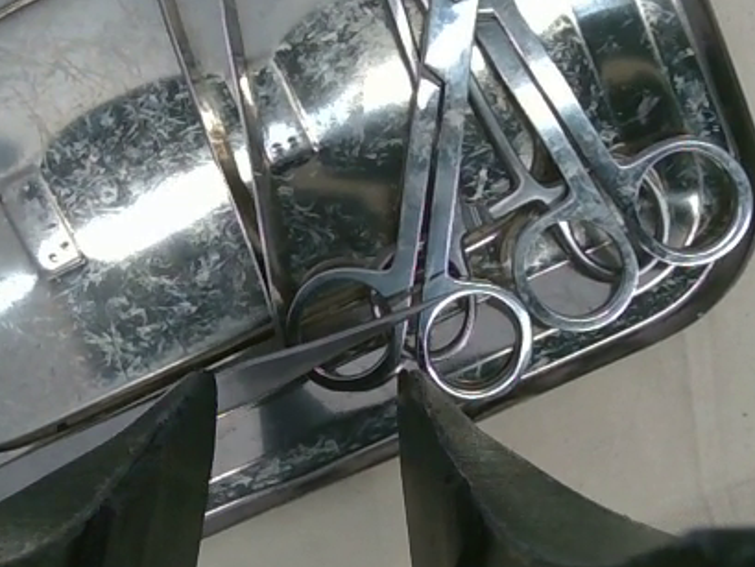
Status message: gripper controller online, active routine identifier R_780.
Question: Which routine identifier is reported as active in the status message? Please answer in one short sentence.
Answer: The active routine identifier is R_780.

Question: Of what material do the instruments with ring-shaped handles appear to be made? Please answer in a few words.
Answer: Shiny, silver-coloured metal

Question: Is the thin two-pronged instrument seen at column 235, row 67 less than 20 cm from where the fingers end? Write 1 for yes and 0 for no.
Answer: 1

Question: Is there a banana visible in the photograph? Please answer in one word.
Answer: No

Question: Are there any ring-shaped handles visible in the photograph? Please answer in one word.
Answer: Yes

